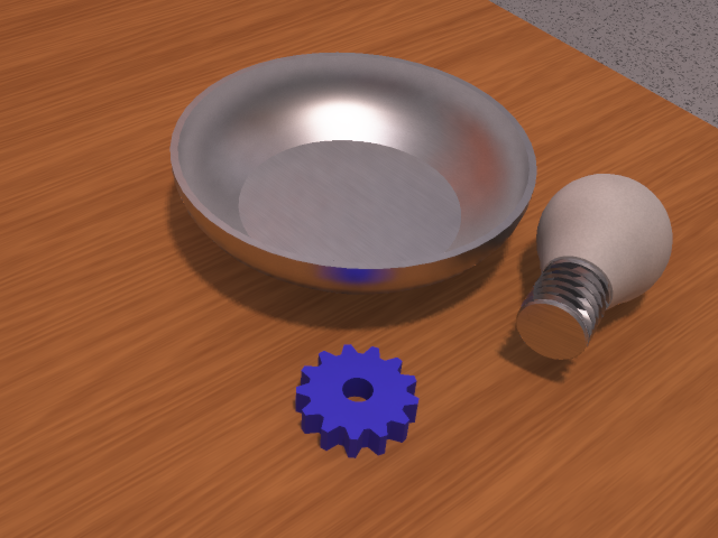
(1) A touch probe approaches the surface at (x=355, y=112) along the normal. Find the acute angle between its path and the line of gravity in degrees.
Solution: 38
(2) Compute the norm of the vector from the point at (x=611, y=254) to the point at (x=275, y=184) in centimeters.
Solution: 14
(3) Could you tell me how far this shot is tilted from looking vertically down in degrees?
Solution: 47
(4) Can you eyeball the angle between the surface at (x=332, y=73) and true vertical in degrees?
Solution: 15
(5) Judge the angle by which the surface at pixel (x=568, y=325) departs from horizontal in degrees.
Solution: 90
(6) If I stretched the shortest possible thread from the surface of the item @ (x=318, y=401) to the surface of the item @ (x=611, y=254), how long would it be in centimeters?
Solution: 4
